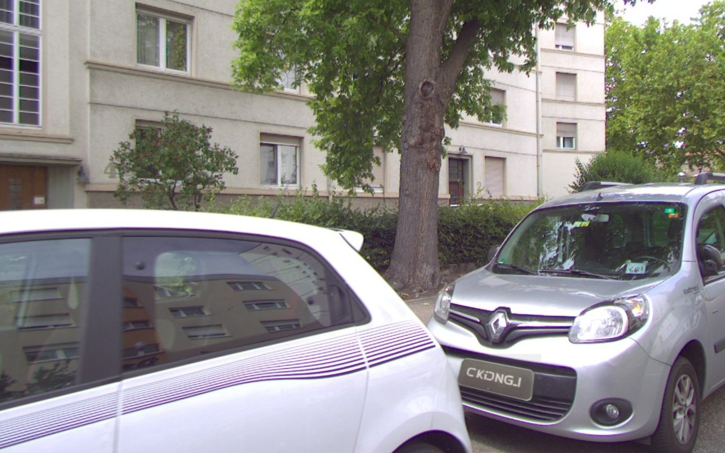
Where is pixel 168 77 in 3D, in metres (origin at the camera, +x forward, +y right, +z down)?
(14.90, -5.29, -3.91)

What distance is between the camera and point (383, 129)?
11.9 m

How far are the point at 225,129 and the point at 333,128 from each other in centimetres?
568

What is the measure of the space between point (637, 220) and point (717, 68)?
4086 cm

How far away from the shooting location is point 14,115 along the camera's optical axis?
13068 millimetres

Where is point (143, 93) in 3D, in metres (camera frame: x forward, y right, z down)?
(14.50, -5.83, -3.38)

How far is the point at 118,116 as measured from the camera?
556 inches

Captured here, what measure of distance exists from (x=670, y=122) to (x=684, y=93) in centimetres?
408

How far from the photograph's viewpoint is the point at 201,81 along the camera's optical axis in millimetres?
15464

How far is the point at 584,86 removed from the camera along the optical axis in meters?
33.9

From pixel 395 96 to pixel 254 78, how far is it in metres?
2.98

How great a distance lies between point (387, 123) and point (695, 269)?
863cm

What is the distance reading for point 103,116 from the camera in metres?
13.9

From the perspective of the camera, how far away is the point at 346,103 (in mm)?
10861

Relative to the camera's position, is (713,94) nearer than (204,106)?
No

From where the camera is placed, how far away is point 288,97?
17375 millimetres

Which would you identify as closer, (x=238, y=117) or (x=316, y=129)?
(x=316, y=129)

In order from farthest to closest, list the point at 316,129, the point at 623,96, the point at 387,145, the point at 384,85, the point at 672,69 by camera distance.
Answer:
1. the point at 623,96
2. the point at 672,69
3. the point at 387,145
4. the point at 316,129
5. the point at 384,85

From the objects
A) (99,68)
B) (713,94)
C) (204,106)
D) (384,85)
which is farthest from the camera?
(713,94)

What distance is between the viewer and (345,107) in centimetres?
1092

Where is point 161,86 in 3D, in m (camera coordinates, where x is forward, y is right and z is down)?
(14.79, -5.45, -3.66)

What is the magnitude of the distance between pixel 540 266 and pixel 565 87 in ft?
107

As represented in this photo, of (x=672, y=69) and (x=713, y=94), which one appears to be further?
(x=672, y=69)
